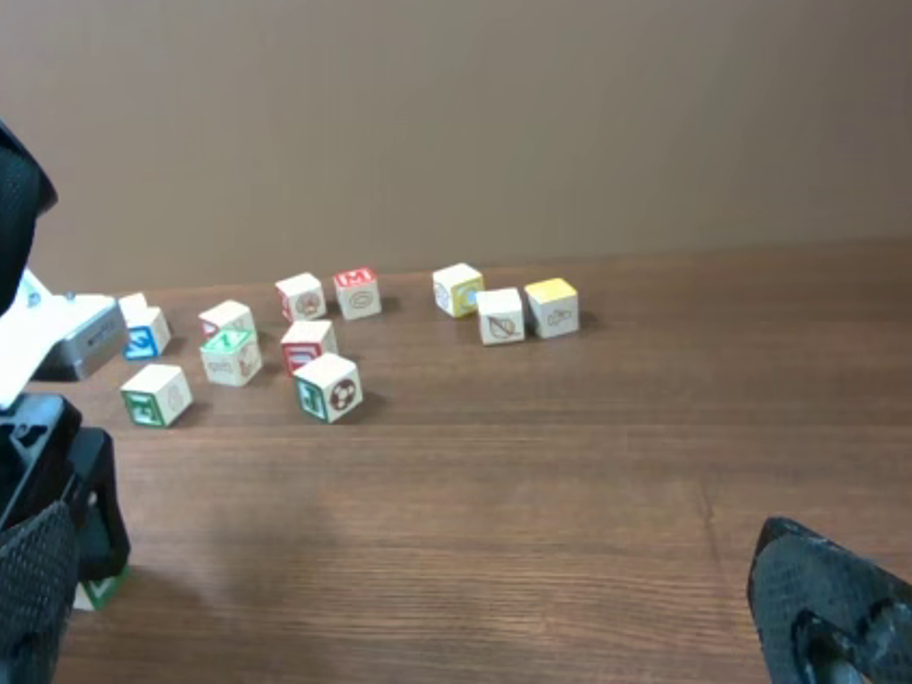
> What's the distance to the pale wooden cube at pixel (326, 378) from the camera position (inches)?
Approximately 17.4 in.
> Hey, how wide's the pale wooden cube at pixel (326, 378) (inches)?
Approximately 1.7 in.
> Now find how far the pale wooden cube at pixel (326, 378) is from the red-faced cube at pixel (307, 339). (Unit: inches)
Approximately 2.2 in.
